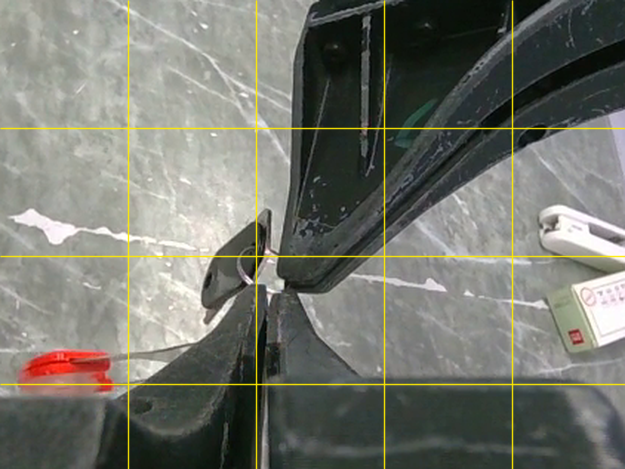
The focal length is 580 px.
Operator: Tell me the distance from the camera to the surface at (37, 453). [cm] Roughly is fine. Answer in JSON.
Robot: {"result_cm": 3}
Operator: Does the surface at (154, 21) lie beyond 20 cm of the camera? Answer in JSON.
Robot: {"result": true}
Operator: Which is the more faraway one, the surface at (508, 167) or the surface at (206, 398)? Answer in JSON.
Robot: {"result": "surface at (508, 167)"}
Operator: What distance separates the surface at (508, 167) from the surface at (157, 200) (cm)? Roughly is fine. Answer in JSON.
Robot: {"result_cm": 36}
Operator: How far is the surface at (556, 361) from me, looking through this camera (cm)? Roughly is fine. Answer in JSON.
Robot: {"result_cm": 51}
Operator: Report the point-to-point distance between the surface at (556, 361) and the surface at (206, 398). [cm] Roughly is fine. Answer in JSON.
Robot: {"result_cm": 50}
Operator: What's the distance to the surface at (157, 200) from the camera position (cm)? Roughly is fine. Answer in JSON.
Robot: {"result_cm": 39}
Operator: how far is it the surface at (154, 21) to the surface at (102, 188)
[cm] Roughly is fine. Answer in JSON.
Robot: {"result_cm": 15}
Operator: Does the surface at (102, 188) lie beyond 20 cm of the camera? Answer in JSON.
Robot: {"result": true}
